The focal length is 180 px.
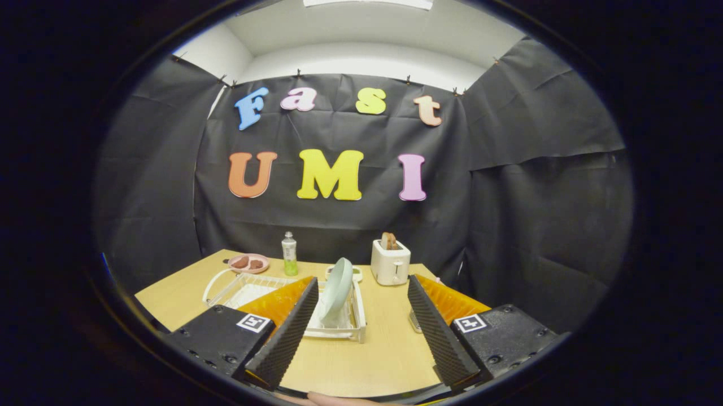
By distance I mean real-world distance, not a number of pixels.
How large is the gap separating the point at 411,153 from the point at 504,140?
551 millimetres

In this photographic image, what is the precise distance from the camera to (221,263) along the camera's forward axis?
0.647 m

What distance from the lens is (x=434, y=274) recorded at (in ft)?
3.348

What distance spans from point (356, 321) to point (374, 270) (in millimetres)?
346

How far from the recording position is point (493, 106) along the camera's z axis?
652 mm

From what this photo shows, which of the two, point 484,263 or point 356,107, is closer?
point 484,263

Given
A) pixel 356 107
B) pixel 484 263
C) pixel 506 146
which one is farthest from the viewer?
pixel 356 107

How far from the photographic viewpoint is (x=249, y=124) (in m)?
0.842

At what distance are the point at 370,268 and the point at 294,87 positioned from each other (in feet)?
4.473

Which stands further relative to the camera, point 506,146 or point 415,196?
point 415,196

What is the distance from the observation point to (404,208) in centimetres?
99.0

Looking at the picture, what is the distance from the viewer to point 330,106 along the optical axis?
0.917 metres

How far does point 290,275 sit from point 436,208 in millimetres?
875

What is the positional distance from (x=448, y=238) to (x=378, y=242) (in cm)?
50.7

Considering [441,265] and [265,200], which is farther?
[441,265]

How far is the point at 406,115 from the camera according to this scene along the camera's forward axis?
0.978 metres

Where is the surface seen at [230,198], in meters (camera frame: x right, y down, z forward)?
(-0.799, -0.065, 0.847)

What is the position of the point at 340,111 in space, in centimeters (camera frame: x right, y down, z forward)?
(-15.4, -65.7, 92.9)

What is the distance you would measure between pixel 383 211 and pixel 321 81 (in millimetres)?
1066

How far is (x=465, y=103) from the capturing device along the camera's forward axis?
0.926 meters

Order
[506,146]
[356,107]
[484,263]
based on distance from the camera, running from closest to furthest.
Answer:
[506,146] → [484,263] → [356,107]

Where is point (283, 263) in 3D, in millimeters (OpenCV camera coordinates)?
(-427, 325, 822)

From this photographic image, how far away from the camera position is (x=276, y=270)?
27.84 inches
